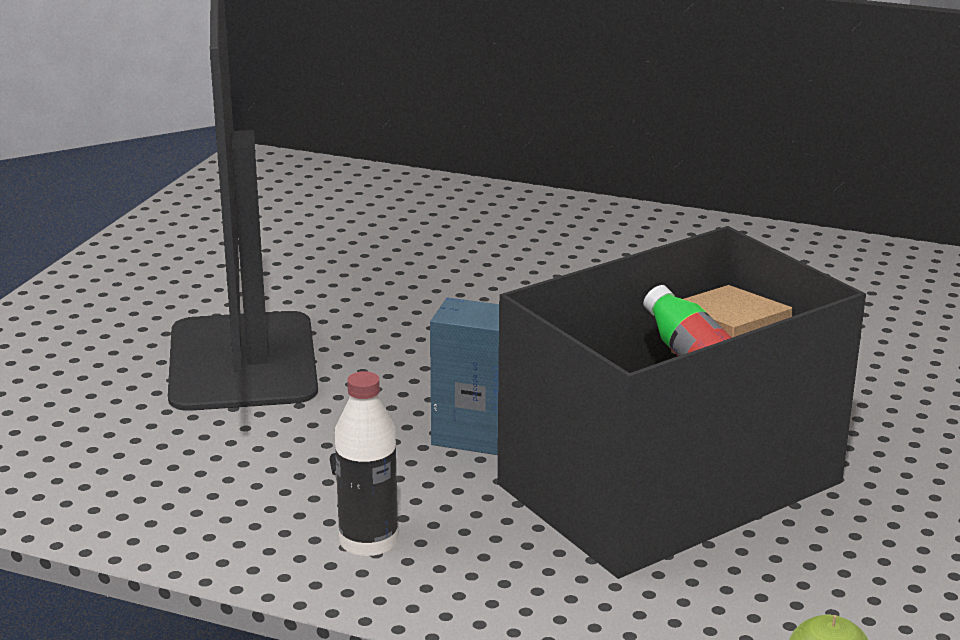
The point at (737, 473) sits 1.6 metres from the camera.
The z-distance from the camera to the bottle at (366, 470) is 1.5 metres.
The estimated depth of the monitor at (207, 338) from the camera is 1.9 metres.
The direct distance between the bottle at (366, 470) and the monitor at (207, 338) works out to 0.5 metres.
